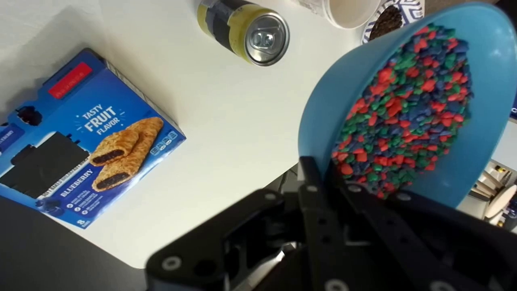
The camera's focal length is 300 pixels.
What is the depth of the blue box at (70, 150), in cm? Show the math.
Actual size ≈ 19.9 cm
Endpoints: (15, 200), (138, 90)
Size in the image = √((138 - 15)² + (200 - 90)²) = 165 px
Depth = focal length · actual size / size in the image = 300 · 19.9 / 165 = 36.2 cm
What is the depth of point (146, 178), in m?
0.480
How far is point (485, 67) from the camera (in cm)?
18.6
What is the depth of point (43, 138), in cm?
34.0
